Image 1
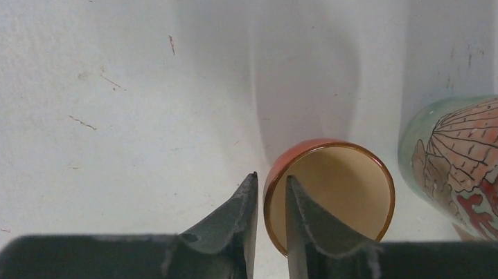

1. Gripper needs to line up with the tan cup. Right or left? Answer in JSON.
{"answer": "right"}
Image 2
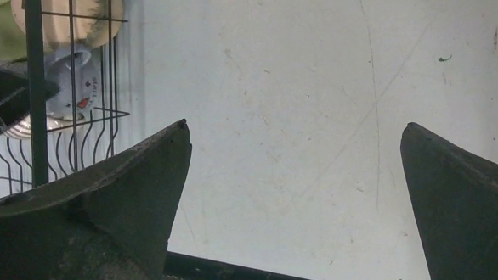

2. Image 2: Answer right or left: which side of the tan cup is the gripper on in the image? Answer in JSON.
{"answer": "right"}
